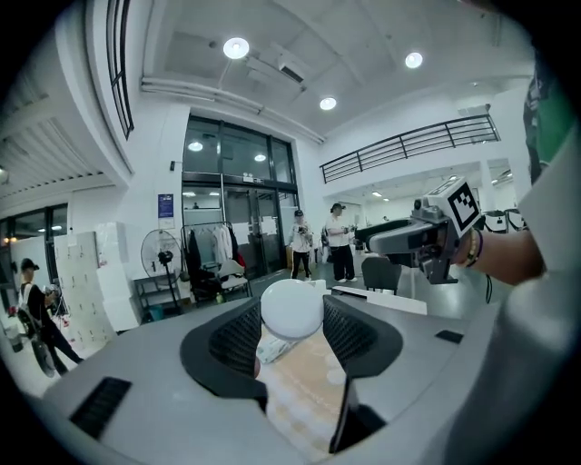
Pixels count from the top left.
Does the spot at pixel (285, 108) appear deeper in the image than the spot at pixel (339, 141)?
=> No.
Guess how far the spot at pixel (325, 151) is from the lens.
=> 17.4 feet.
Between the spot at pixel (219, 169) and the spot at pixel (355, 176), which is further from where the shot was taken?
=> The spot at pixel (355, 176).
